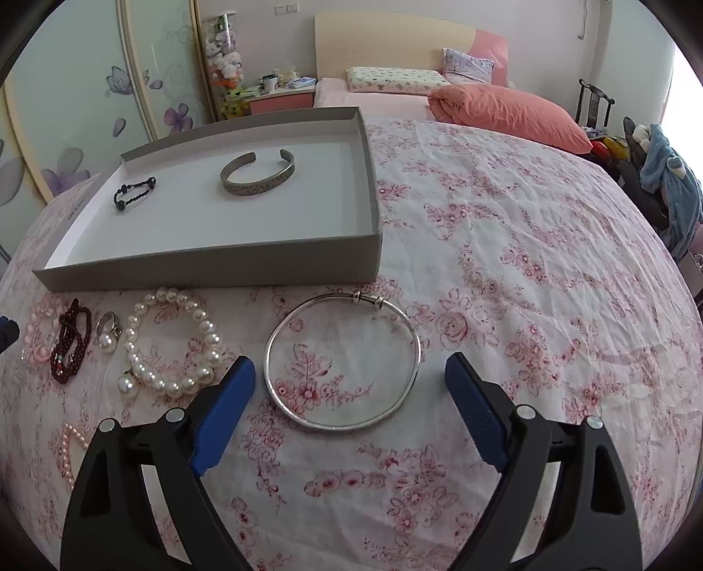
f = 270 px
### Figure out whether point (221, 134) or point (236, 323) is nearer the camera.
(a) point (221, 134)
(b) point (236, 323)
(b)

### Figure out whether point (298, 76) or point (470, 342) is nearer the camera.
(a) point (470, 342)
(b) point (298, 76)
(a)

### Figure out whether point (441, 143) or point (236, 411) is nearer the camera.
(a) point (236, 411)
(b) point (441, 143)
(a)

### Depth estimate for point (300, 345), please.
(a) 6 centimeters
(b) 3 centimeters
(c) 12 centimeters
(c)

### How far apart, point to point, are point (441, 143) and point (300, 345)?
(a) 15 centimeters
(b) 26 centimeters
(b)

